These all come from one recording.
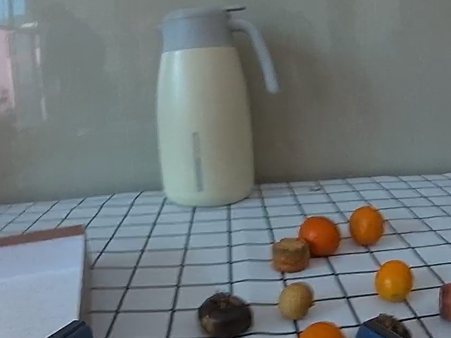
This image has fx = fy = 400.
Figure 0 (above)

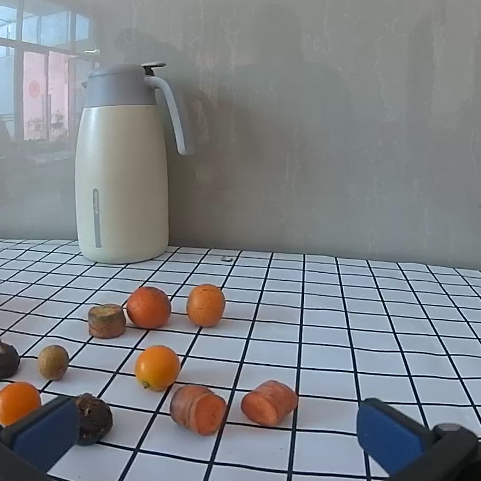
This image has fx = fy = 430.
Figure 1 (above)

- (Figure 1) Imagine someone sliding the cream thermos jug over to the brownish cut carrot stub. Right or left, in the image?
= right
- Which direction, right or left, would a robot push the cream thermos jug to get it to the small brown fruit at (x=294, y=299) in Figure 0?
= right
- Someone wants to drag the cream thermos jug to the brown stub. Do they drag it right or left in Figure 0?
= right
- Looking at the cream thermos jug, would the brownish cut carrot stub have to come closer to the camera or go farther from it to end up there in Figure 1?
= farther
